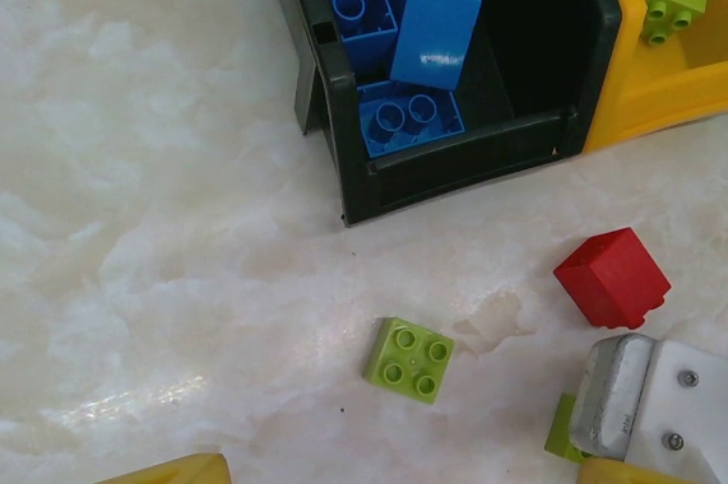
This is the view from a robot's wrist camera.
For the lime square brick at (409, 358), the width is 0.034 m.
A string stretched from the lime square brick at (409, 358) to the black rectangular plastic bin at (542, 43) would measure 0.154 m.
